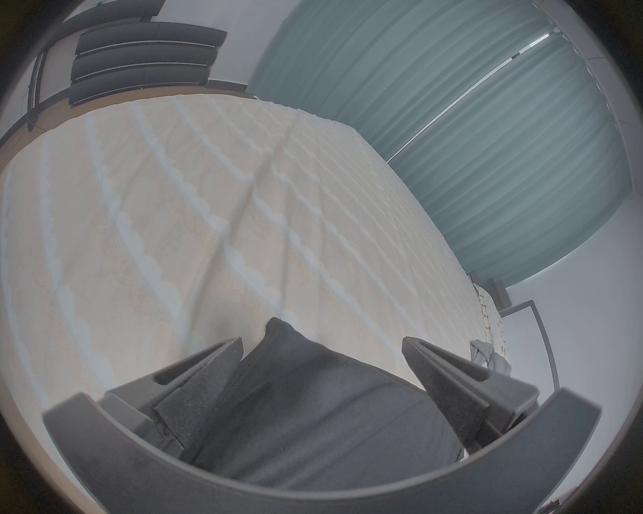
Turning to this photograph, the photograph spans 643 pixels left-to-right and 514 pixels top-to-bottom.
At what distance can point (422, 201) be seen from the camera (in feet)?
4.112

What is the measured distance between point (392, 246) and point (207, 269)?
363 millimetres

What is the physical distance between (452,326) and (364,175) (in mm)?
544

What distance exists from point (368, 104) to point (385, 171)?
81.2 cm

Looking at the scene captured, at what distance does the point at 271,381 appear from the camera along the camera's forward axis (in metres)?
0.115

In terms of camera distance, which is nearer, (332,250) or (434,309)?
(332,250)

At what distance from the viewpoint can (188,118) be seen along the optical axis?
0.193m

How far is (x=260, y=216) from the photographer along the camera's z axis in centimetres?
20.0

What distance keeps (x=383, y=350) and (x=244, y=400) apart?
0.190m

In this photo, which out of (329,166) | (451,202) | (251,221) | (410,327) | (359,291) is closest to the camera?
(251,221)

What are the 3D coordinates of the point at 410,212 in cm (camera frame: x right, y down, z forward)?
(37.9, -18.9, 66.6)

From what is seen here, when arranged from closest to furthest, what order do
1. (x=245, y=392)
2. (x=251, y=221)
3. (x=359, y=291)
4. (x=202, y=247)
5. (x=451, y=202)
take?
1. (x=245, y=392)
2. (x=202, y=247)
3. (x=251, y=221)
4. (x=359, y=291)
5. (x=451, y=202)

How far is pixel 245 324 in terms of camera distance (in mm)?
136

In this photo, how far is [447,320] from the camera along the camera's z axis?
42.0 centimetres

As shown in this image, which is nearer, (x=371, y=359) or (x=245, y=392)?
(x=245, y=392)

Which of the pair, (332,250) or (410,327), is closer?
(332,250)

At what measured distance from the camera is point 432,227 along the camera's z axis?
86.3 centimetres

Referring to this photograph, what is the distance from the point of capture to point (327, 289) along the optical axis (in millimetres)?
209

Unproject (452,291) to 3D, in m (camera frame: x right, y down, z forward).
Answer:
(0.513, 0.133, 0.568)

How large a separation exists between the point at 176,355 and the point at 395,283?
0.333 metres

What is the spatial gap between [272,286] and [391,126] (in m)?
1.477

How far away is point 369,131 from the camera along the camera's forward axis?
1.154m

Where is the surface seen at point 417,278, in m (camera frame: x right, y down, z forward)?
(0.237, 0.052, 0.391)
